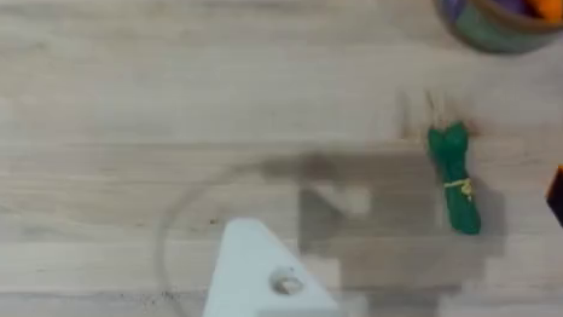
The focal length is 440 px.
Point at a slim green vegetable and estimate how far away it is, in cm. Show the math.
Position in the image: (454, 177)
Edge pixels: (445, 126), (461, 233)
Span in pixels = √((461 − 445)² + (233 − 126)²) = 108 px
Real span ≈ 9.8 cm
Depth = focal length × real span / span in pixels = 440 × 9.8 / 108 = 39.9 cm
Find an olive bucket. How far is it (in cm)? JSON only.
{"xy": [521, 0], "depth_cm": 37.5}
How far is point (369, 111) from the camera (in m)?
0.431
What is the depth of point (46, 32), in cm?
45.2
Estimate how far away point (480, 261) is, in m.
0.410
